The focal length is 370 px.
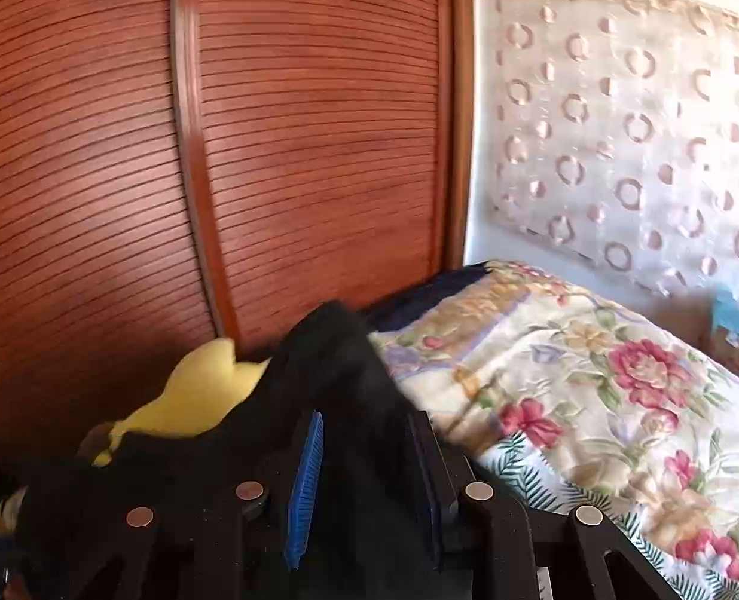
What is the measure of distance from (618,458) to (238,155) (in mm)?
973

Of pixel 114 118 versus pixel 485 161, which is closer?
pixel 114 118

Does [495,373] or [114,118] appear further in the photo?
[495,373]

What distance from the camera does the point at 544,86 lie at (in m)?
1.373

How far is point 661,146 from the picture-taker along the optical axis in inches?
42.85

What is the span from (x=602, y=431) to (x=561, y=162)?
4.145 ft

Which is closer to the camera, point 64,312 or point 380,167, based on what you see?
point 64,312

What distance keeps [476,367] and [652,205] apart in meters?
1.155

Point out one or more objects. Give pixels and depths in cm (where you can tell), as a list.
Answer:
- wooden louvred wardrobe (126,159): 53.6 cm
- black garment (342,374)
- floral quilt (605,399): 74.5 cm

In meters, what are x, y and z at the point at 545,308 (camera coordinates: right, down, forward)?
(0.536, 0.017, 1.065)

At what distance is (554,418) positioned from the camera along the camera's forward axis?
701 millimetres

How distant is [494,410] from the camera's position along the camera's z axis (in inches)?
28.48

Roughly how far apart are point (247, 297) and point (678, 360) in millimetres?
1233

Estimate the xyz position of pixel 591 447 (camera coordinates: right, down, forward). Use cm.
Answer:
(45.3, 28.9, 62.5)

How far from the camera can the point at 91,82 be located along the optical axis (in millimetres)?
423

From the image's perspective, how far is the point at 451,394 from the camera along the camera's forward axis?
2.470ft

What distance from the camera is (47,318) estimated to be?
516 millimetres

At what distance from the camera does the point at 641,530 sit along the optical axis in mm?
440
